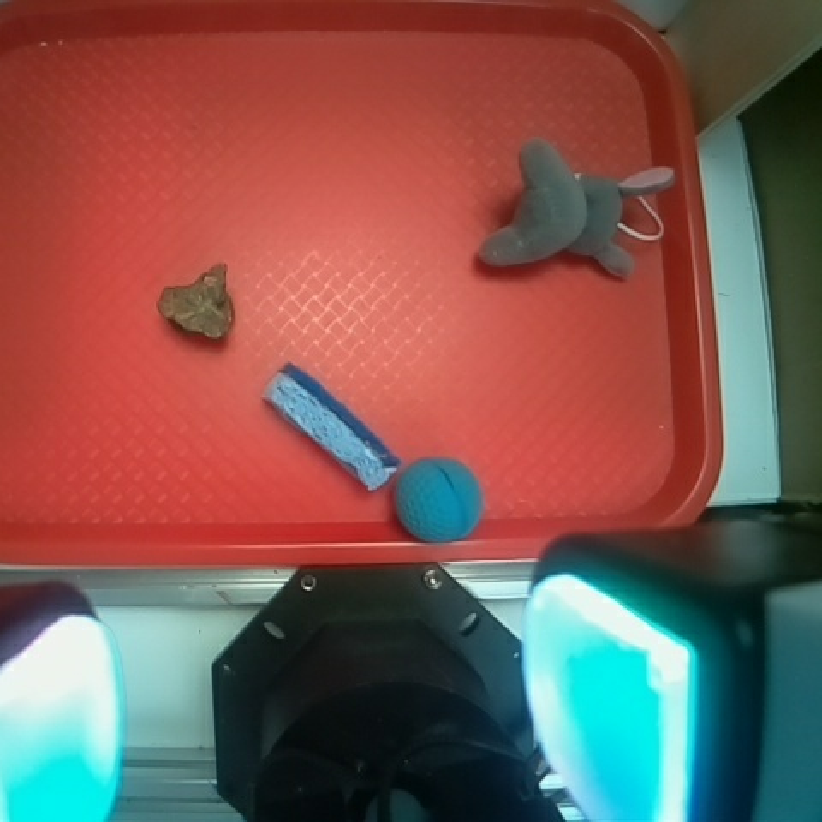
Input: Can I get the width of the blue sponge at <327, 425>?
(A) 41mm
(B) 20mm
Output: (B)
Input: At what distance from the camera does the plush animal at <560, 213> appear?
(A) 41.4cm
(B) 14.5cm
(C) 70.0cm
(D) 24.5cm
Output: (D)
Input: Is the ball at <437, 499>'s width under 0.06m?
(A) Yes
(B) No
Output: (A)
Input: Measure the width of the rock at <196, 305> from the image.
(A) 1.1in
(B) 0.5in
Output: (A)
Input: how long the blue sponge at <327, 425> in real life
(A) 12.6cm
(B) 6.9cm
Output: (B)
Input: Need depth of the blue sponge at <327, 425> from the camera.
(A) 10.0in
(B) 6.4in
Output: (A)
